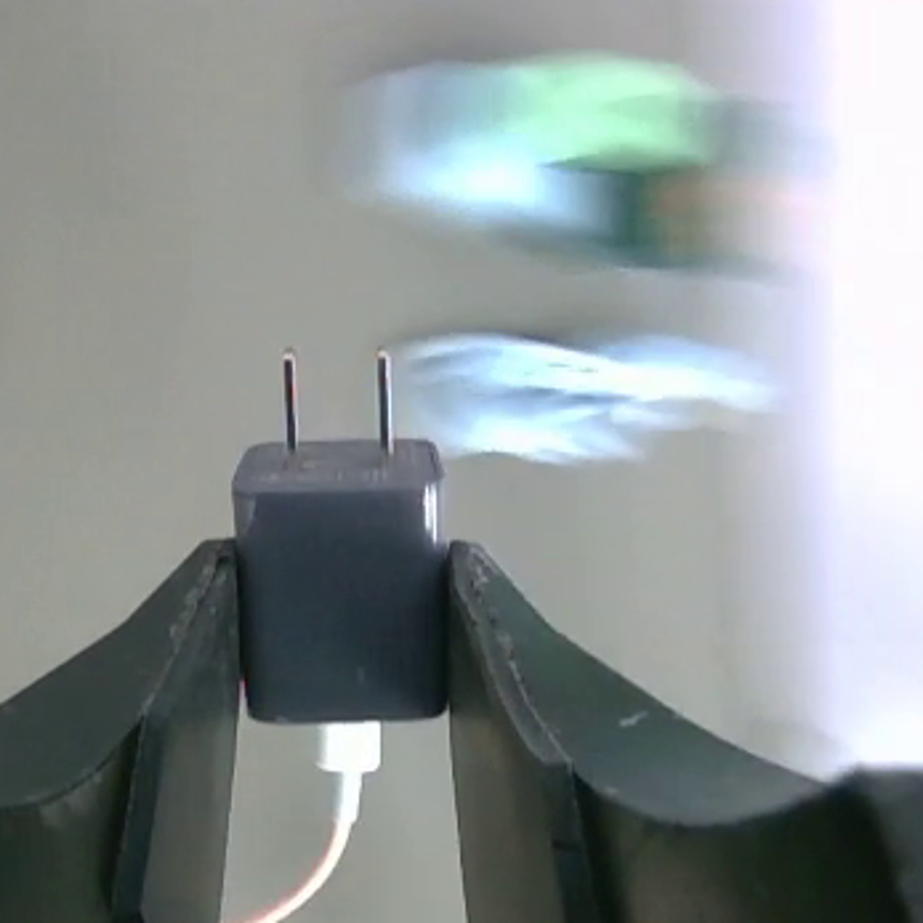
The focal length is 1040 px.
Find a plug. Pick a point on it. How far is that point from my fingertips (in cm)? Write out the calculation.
Where the fingertips would meet: at (341, 566), depth: about 14.9 cm
Plug: at (336, 517), depth: about 13.3 cm
Ahead = object depth - fingertip depth = 13.3 - 14.9 = -1.6 cm
Right of the fingertips: about -0.1 cm
Down from the fingertips: about -0.8 cm
Distance = sqrt(ahead^2 + right^2 + down^2) = sqrt((-1.6)^2 + (-0.1)^2 + (-0.8)^2) = 1.8 cm
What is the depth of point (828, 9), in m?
0.628
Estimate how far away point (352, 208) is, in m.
0.378
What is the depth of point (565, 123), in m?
0.353
